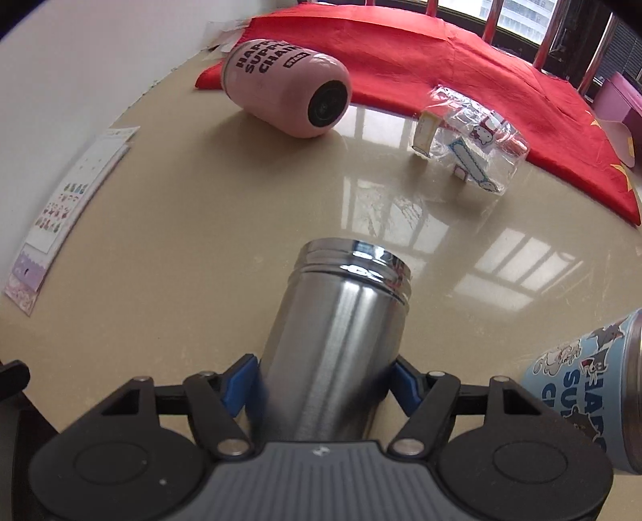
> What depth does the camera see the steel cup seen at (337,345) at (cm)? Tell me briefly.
Maybe 10.4cm.
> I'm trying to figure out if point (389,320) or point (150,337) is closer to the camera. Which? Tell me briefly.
Going with point (389,320).
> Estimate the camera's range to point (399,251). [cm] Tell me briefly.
Around 20.4cm.
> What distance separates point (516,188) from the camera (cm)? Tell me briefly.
About 23.4cm from the camera.
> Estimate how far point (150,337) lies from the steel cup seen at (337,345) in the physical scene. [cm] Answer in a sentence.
I get 14.5cm.
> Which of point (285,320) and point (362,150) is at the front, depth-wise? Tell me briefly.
point (285,320)
